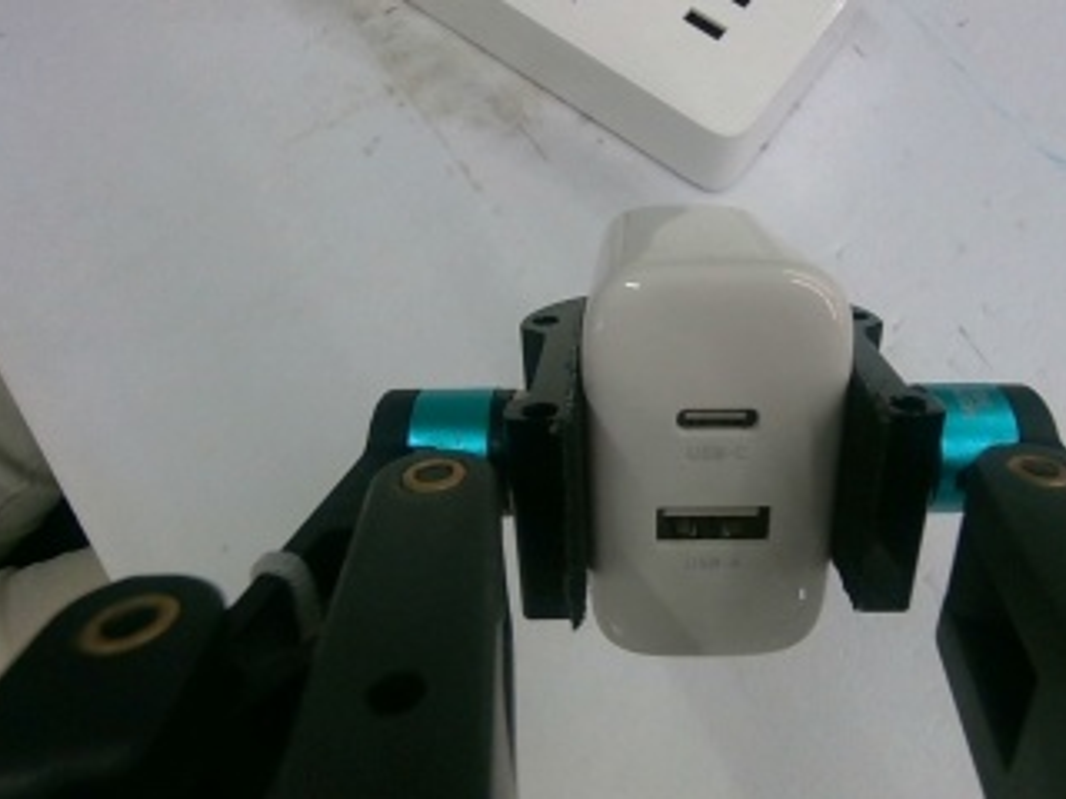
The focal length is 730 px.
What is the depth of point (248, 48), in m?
0.234
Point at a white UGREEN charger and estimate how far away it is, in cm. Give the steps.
Pixel: (717, 324)
Edge pixels: (591, 431), (837, 431)
Span in pixels = 837 - 591 = 246 px
True span ~ 3.2 cm
Distance = focal length * true span / span in pixels = 730 * 3.2 / 246 = 9.5 cm
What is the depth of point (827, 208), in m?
0.229
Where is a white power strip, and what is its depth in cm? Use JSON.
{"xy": [687, 71], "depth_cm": 20.4}
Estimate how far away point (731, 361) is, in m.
0.090
